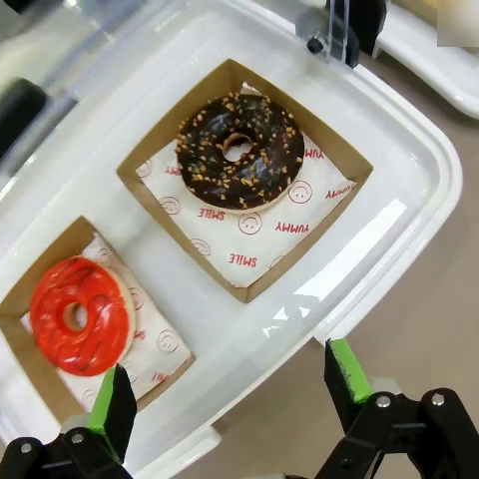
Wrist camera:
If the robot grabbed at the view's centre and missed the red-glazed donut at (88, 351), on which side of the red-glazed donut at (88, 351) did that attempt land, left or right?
right
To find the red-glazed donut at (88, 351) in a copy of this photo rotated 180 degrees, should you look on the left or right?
right
